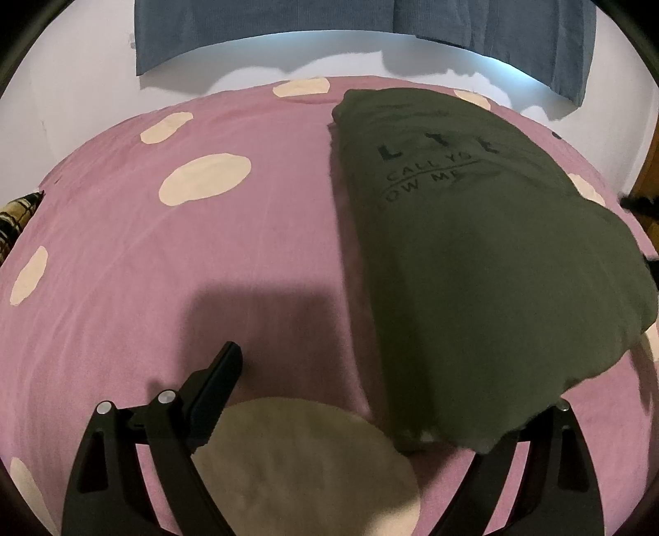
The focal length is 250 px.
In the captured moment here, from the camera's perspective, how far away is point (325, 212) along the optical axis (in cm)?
18.2

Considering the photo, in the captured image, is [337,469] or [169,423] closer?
[169,423]

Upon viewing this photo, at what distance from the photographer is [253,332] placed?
0.416 ft

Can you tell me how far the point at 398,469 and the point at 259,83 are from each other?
2.616 ft

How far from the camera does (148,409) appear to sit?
0.198 feet

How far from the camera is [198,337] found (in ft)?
0.41

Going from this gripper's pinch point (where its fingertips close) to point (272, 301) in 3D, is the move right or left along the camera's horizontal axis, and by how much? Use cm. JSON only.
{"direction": "left", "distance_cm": 3.2}

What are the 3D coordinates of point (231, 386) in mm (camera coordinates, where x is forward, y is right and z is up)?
(96, -43, -47)

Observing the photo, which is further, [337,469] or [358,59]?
[358,59]

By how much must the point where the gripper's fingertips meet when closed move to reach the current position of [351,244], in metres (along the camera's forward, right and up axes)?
(0.033, 0.013, 0.055)

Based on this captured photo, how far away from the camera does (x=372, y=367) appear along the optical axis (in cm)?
11.7

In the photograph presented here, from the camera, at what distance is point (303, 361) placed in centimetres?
11.8

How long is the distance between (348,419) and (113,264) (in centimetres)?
21.2

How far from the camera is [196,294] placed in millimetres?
140

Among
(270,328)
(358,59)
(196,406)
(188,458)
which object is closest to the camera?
(188,458)

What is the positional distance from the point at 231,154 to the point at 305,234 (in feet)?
0.52

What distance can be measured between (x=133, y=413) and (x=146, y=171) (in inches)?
11.93

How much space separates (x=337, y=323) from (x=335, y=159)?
6.65 inches

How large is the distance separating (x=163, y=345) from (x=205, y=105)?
0.44 meters

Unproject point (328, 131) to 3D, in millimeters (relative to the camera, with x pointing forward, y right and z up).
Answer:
(268, -3, 172)

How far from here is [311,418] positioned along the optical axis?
0.10 m

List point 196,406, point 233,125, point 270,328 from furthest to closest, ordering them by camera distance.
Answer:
point 233,125
point 270,328
point 196,406

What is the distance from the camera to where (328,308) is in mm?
136

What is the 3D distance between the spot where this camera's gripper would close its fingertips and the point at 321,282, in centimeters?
3.5

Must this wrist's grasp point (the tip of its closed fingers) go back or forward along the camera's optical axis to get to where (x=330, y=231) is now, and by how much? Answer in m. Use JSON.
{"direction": "forward", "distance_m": 0.039}

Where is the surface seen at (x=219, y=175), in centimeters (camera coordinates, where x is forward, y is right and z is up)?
(21.8, -10.9, 9.9)

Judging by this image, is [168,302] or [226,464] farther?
[168,302]
